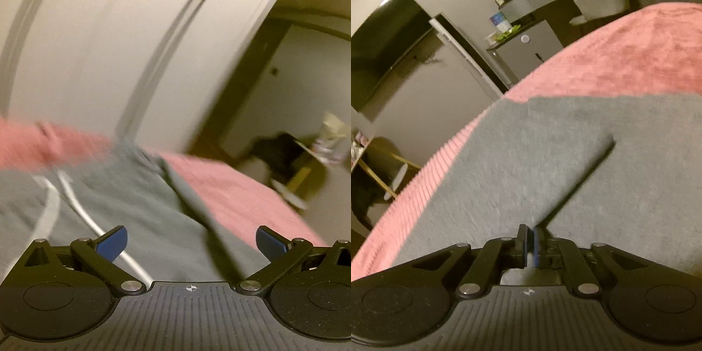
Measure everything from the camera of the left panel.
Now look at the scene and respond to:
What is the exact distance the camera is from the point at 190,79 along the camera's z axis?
114.5 centimetres

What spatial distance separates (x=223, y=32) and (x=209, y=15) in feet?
0.516

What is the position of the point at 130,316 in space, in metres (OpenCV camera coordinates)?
(-0.014, 0.040, 0.047)

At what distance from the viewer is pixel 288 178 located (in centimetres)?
158.8

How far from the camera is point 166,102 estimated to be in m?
1.184

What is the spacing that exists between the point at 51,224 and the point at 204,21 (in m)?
1.226

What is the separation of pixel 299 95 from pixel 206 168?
1.955m

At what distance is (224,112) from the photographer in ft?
8.508

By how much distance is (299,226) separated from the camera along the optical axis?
471mm

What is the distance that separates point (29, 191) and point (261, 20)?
62.78 inches

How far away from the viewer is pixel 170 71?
1.056 meters

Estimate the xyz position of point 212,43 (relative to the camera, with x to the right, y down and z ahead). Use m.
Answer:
(0.208, -0.810, 1.026)

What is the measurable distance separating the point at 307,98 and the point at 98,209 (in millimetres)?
2213

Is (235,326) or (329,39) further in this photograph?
(329,39)

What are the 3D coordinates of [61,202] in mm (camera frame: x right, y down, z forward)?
(-130, 30, 200)

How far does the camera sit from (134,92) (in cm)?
105.8

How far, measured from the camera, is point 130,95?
1058mm

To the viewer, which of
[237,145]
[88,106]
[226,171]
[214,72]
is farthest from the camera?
[237,145]

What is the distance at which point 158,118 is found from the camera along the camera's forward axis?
1.232 meters

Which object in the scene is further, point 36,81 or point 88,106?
point 88,106

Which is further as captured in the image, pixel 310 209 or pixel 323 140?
pixel 310 209

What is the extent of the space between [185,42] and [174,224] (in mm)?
1077

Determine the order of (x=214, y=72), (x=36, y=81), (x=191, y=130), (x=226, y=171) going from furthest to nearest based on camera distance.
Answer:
(x=191, y=130) > (x=214, y=72) > (x=36, y=81) > (x=226, y=171)
